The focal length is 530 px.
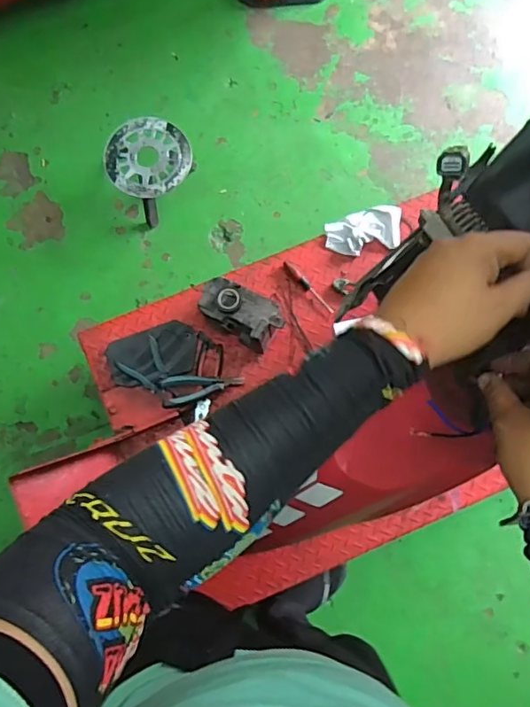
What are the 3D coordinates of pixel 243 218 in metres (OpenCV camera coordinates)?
(-0.061, -0.370, 1.462)

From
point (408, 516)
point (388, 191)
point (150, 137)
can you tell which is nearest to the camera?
point (408, 516)

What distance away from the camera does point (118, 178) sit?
1328 millimetres

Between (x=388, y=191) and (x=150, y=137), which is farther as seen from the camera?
(x=388, y=191)

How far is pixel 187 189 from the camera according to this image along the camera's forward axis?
1.448 metres

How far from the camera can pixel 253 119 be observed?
1.520 metres

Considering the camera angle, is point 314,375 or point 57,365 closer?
point 314,375

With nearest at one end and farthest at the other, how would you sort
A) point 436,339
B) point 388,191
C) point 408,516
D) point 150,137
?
point 436,339 → point 408,516 → point 150,137 → point 388,191

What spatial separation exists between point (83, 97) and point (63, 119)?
3.69 inches

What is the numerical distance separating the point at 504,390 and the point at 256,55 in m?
1.462

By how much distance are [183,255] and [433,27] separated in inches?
39.78

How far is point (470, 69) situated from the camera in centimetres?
158.1

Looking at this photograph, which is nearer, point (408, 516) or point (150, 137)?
point (408, 516)

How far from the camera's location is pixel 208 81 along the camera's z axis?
153.4cm

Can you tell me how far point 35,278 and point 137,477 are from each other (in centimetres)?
124.0

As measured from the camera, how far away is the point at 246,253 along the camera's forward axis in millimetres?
1455

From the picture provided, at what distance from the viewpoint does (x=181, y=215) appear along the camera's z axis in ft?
4.719

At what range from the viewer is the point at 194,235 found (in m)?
1.436

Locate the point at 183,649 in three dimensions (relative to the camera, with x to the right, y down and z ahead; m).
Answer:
(-0.088, 0.316, 0.557)

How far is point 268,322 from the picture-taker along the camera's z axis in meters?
1.139

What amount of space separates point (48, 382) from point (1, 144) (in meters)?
0.706

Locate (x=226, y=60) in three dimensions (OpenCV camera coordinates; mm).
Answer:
(-113, -847, 1547)

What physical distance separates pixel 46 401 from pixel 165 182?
0.641 meters
